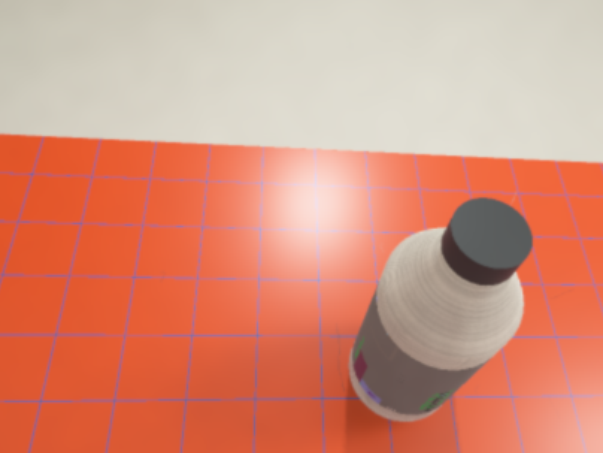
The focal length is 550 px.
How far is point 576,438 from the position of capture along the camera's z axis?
30.0 centimetres

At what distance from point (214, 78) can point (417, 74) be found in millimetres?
529

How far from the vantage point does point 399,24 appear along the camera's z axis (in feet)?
5.181

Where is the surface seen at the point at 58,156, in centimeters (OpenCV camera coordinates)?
(-16.1, -4.7, 38.4)

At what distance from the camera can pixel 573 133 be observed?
4.582 feet

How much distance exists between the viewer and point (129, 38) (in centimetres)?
146.1

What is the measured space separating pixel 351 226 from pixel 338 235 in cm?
1.2

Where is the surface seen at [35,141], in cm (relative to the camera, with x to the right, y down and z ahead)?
(-17.9, -5.7, 38.9)

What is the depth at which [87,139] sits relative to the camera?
0.393 meters

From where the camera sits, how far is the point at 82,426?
290mm

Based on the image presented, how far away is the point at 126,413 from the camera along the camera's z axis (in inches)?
11.61

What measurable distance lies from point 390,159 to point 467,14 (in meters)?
1.422

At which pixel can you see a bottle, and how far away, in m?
(441, 310), 0.208 m

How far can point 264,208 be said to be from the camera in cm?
37.2
